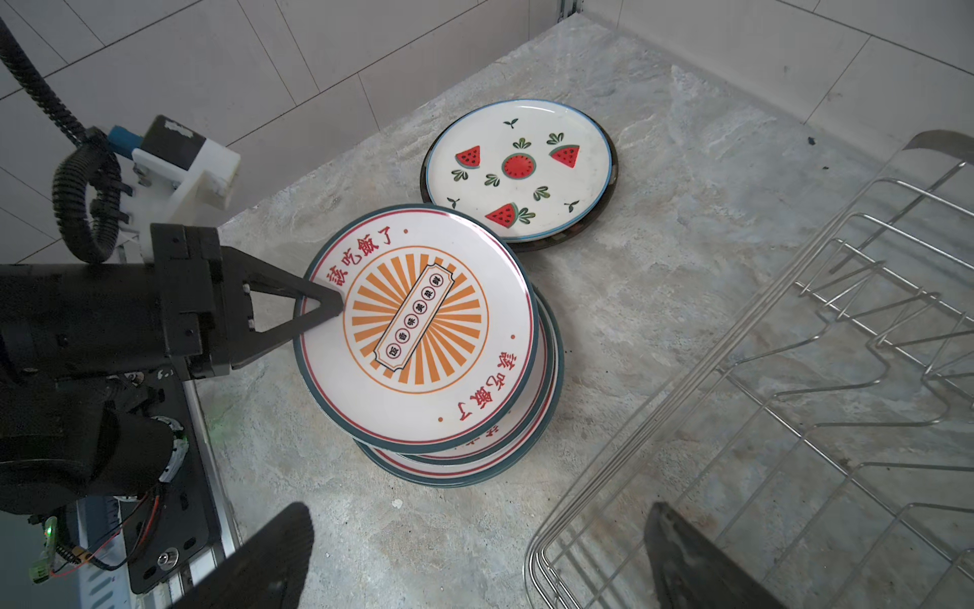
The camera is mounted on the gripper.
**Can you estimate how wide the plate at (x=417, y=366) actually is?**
~15.0 cm

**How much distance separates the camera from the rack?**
~26.6 cm

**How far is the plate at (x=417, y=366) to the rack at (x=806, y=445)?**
~30.9 cm

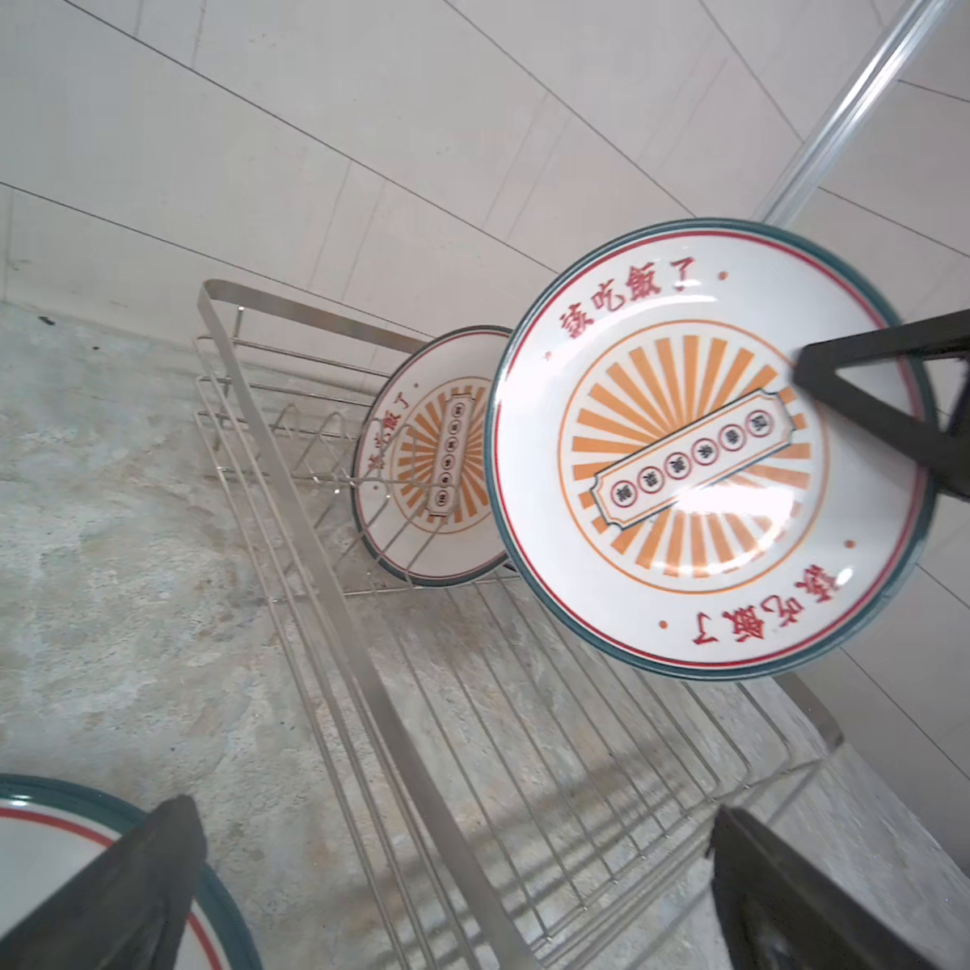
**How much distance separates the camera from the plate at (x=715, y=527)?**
~22.8 cm

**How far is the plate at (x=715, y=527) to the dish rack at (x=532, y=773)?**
~19.7 cm

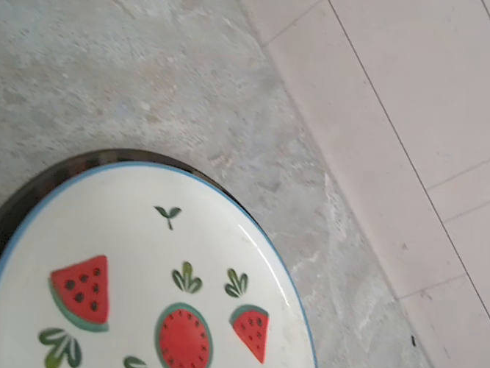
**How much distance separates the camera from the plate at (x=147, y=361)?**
~25.0 cm

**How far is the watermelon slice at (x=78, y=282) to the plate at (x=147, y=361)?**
~5.1 cm

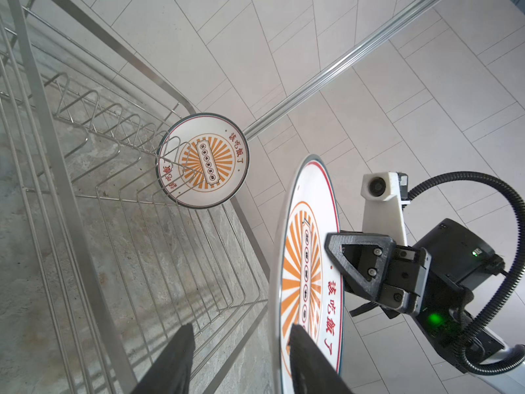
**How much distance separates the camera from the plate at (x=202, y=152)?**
~43.1 cm

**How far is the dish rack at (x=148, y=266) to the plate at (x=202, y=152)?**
~22.1 cm

